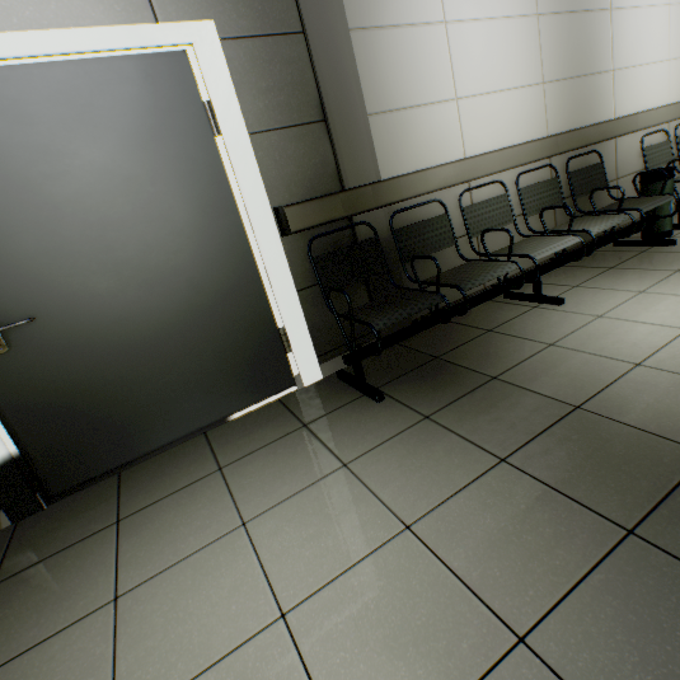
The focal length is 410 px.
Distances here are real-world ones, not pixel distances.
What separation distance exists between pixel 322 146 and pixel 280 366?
146 centimetres

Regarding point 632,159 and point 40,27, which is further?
point 632,159

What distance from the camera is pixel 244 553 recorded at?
1606mm

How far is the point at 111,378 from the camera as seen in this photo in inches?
91.3

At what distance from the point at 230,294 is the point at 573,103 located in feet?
11.5

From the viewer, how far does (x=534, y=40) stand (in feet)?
10.5

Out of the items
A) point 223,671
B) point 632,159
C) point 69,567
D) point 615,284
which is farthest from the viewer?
point 632,159

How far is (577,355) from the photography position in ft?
7.46

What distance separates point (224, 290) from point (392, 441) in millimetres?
1342

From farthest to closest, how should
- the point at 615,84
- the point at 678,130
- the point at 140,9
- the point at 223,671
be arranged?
the point at 678,130 → the point at 615,84 → the point at 140,9 → the point at 223,671

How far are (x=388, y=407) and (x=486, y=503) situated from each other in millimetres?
882

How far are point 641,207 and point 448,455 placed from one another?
295 cm

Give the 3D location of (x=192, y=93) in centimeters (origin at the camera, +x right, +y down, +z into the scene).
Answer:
(-80, -134, 221)

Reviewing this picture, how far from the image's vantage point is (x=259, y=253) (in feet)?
8.39

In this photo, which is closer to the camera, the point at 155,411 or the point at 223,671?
the point at 223,671

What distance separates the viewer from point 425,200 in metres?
3.03

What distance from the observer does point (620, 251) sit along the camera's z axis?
150 inches

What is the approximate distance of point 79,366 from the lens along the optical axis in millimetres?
2239

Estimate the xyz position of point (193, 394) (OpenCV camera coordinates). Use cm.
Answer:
(-89, 33, 254)

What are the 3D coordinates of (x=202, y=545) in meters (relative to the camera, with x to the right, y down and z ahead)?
(-0.56, 0.84, 1.71)

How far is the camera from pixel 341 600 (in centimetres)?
131

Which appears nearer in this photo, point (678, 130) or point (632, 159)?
point (632, 159)

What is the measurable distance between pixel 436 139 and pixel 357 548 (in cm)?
278
